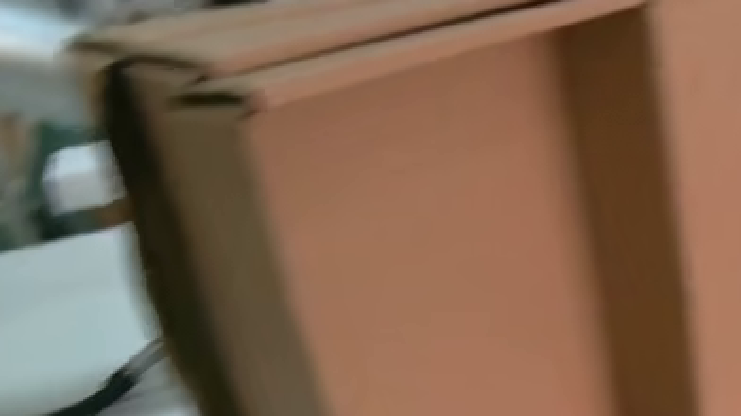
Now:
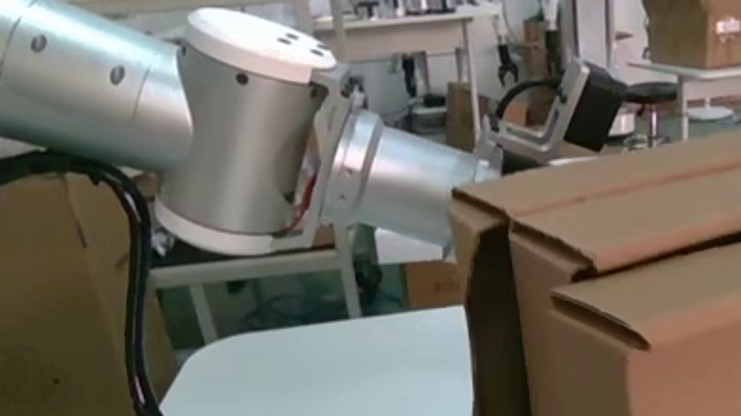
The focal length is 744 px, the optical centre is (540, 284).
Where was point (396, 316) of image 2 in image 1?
[66, 241]
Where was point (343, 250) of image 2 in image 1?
[8, 202]
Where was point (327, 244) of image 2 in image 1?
out of view
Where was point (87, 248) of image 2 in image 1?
out of view
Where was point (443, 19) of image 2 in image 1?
out of view
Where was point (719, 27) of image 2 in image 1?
out of view
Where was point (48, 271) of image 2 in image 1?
out of view
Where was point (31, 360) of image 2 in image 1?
out of view
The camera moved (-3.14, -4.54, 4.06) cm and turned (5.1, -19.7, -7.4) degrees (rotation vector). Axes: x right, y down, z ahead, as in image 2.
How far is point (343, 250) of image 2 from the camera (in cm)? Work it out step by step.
Same point in image 1: (8, 202)
Lens distortion: too large to triangulate
Estimated depth ≈ 180.2 cm
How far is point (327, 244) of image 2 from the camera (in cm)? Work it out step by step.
Same point in image 1: out of view, so can't triangulate
Estimated depth ≈ 183.3 cm
